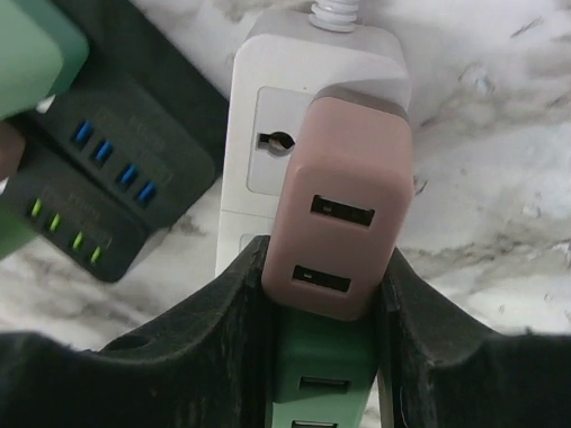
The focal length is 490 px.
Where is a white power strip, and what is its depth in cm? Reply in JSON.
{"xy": [296, 59], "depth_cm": 12.4}
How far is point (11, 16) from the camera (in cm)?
13.9
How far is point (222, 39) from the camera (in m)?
0.18
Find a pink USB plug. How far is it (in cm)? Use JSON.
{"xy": [349, 180], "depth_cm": 9.6}
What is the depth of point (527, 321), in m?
0.20
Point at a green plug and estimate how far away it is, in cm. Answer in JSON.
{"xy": [326, 359], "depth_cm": 11.5}
